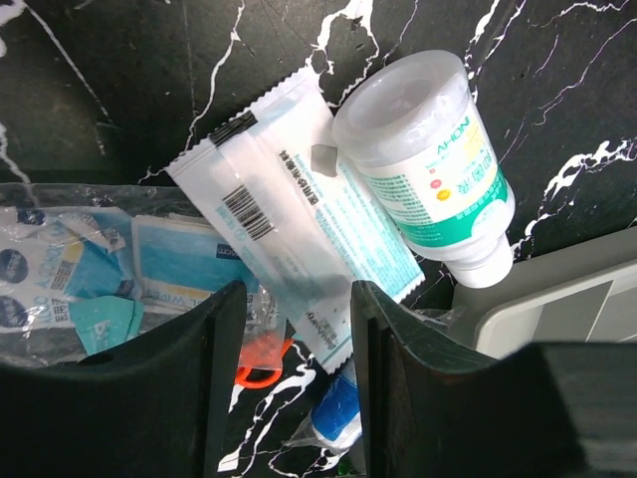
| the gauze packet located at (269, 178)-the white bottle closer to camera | the white bottle |
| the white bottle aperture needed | 4.1 centimeters |
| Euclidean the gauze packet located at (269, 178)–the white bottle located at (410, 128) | 4.9 centimeters |
